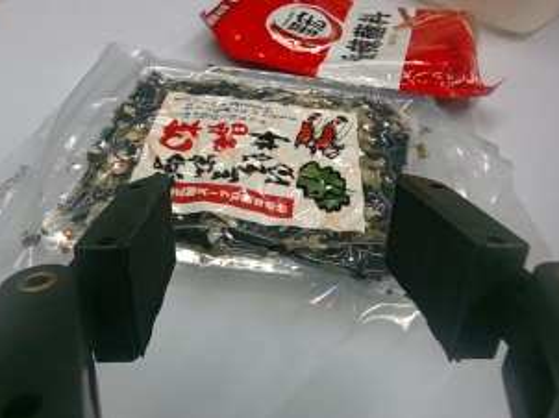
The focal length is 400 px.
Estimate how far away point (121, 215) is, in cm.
8.7
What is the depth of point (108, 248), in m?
0.074
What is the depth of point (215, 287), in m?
0.183
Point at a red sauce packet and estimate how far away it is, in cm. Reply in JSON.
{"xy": [356, 41], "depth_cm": 32.4}
